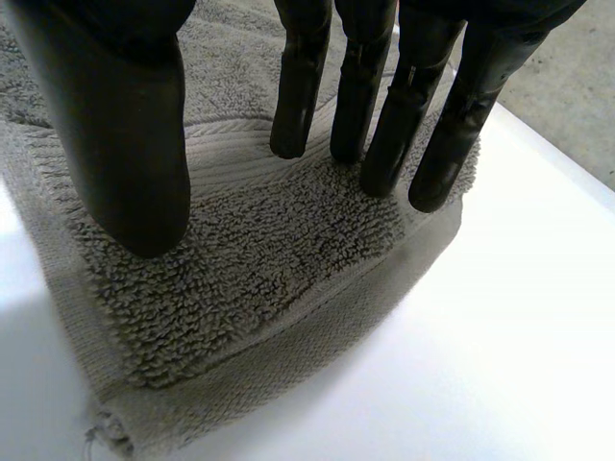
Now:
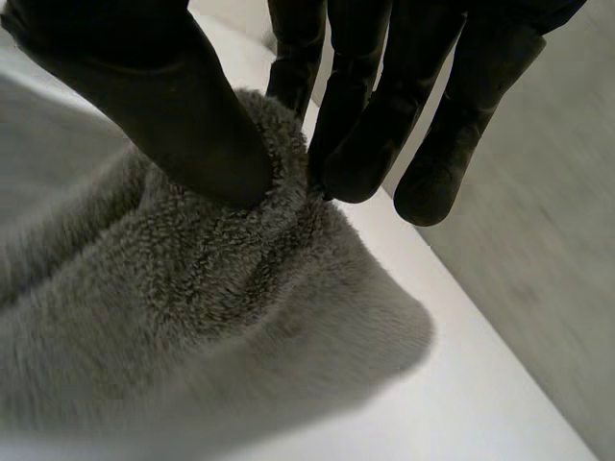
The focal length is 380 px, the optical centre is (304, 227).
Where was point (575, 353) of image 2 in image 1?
[606, 158]
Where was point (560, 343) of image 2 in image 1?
[591, 151]
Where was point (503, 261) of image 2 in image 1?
[525, 86]
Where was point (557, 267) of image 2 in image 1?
[583, 75]
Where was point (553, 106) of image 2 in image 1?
out of view
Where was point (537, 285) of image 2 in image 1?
[563, 100]
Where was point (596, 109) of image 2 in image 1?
out of view
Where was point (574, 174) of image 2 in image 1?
out of view
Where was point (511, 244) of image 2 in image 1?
[533, 66]
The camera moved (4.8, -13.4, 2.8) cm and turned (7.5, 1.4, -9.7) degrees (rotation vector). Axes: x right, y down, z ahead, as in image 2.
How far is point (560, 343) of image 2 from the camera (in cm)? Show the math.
Same point in image 1: (591, 151)
Lens distortion: small
Corrected for the turn = (591, 151) rotated by (-7.5, -1.4, 9.7) degrees = (578, 249)
Shift in y = 249 − 343 = -94 px
Pixels from centre = 249 − 227 = 22 px
Depth = (focal length × move down − pixels from centre × move ahead) / shift = (380 × (-13.4) − 22 × 2.8) / (-94) = (-5092 − 61.6) / (-94) = -5153.6 / (-94) = 54.8 cm
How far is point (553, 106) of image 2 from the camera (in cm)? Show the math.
Same point in image 1: out of view, so can't triangulate
Depth by eye ≈ 52.7 cm
